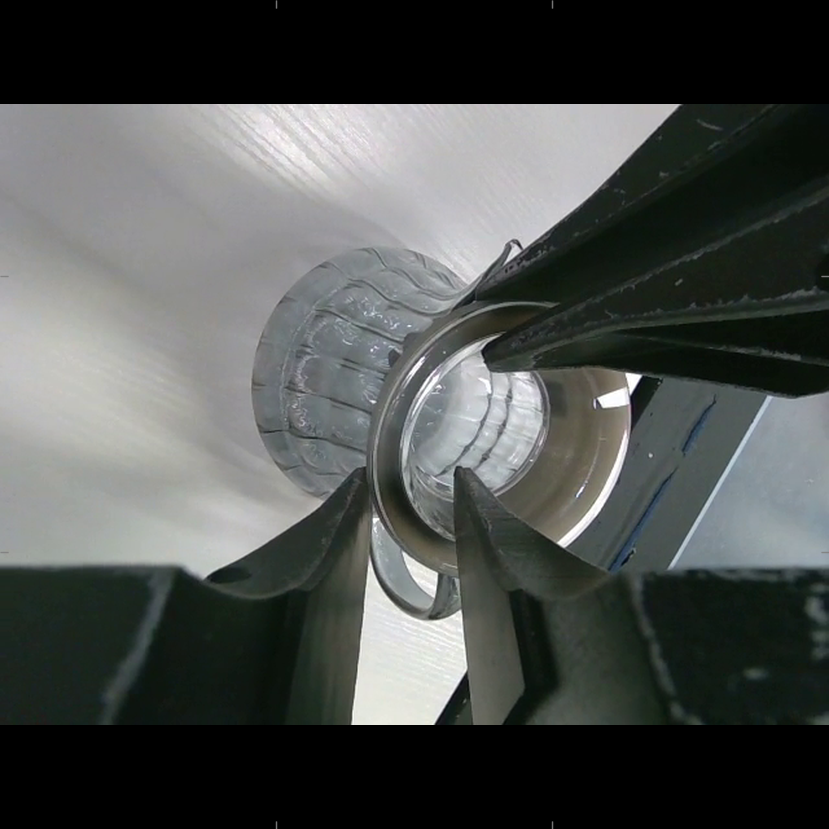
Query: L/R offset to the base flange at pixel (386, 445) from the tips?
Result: 0.6 centimetres left.
